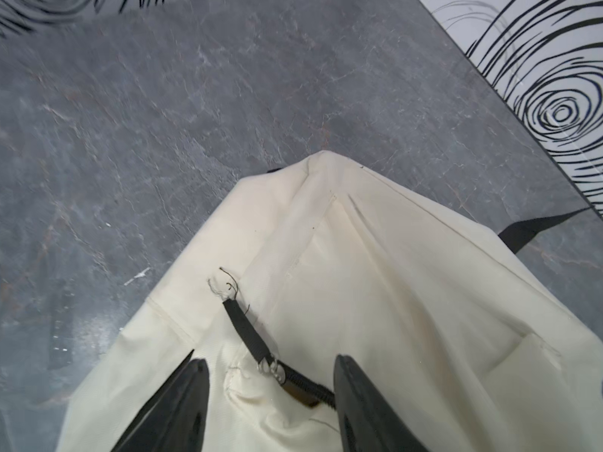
(1) Where along the depth axis is the spot at (44, 240), counting from the camera, in inches? Leave out the unit.
Solution: 8.4
(2) Distance of the spot at (9, 355) from the lens, in inches? Leave out the unit.
Solution: 7.2
(3) Check if the spot at (409, 70) is closer to camera than the spot at (257, 103). Return a boolean.
Solution: false
(4) What's the 3D distance the spot at (9, 355) to the spot at (295, 225), in inches? Leave out the unit.
Solution: 10.3
(5) The spot at (295, 225): less than 4.6 inches from camera? Return a boolean.
Solution: false
(6) distance camera the spot at (349, 64)
In inches, please. Leave out the unit.
Solution: 14.8
(7) If I'm looking through this camera, how far away is the spot at (161, 147), in inches? Leave out the unit.
Solution: 10.7
